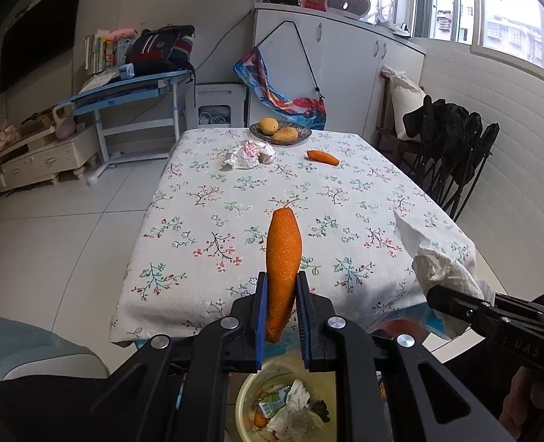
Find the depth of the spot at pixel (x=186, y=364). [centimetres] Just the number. 6.3
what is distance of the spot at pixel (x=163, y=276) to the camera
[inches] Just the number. 8.0
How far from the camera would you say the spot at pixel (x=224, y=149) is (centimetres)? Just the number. 45.6
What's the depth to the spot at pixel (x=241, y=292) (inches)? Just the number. 7.9
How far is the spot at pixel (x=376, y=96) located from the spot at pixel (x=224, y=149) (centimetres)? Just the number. 132.6
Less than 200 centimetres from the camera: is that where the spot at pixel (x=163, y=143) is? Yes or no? Yes
